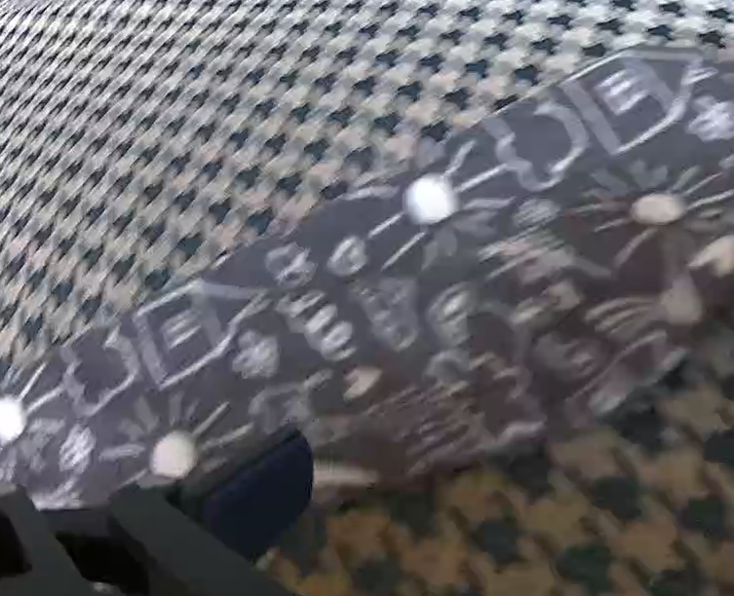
Looking through the camera, the spot at (394,333) is about 221 millimetres away.
Between the spot at (7,508) and the spot at (46,228), the one lying at greater depth is the spot at (46,228).
In this image, the depth of the spot at (569,478) is roughly 182 millimetres.
The range from the camera to the spot at (500,170) is 249 millimetres.
As for the spot at (472,540) and the spot at (538,13), the farther away is the spot at (538,13).
The Euclidean distance from the spot at (500,170) to the spot at (569,478) measures 115 millimetres.
